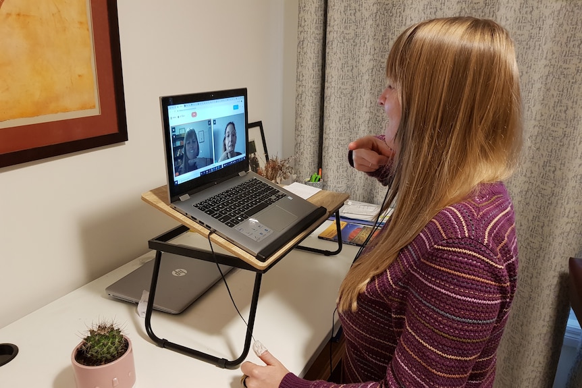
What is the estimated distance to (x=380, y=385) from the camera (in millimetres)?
720

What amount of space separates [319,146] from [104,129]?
978mm

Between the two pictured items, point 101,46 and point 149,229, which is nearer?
point 101,46

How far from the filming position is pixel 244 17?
1655 millimetres

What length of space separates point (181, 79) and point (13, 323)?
0.83 metres

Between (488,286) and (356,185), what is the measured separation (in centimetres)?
124

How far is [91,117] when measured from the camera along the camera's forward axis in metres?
1.10

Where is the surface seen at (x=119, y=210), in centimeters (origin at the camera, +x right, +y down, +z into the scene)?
(-49, 5, 124)

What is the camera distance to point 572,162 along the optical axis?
4.55ft

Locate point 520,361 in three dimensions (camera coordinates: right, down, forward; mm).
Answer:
(847, 617, 1587)

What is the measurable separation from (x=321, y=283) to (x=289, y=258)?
171mm

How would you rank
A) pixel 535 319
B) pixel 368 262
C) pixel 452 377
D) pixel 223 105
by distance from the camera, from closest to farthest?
pixel 452 377 → pixel 368 262 → pixel 223 105 → pixel 535 319

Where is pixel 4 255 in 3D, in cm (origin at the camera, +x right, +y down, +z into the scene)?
(-65, 14, 97)

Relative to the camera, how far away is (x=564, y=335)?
5.03 feet

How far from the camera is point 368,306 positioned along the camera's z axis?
2.63 ft

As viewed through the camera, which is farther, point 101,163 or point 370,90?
point 370,90

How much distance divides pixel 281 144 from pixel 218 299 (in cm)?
108

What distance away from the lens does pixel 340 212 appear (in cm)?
168

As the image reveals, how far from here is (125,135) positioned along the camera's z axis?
3.96 ft

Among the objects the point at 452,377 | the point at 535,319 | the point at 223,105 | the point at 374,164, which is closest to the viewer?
the point at 452,377

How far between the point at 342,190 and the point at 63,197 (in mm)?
1113

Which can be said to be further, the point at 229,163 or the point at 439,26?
the point at 229,163

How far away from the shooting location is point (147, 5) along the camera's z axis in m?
1.23
